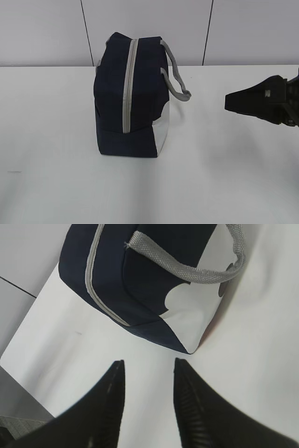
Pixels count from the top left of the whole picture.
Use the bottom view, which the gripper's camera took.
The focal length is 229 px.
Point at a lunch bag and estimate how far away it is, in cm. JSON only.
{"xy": [140, 275], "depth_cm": 24.2}
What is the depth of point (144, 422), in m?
0.371
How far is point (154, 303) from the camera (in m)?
0.277
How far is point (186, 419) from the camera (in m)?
0.091
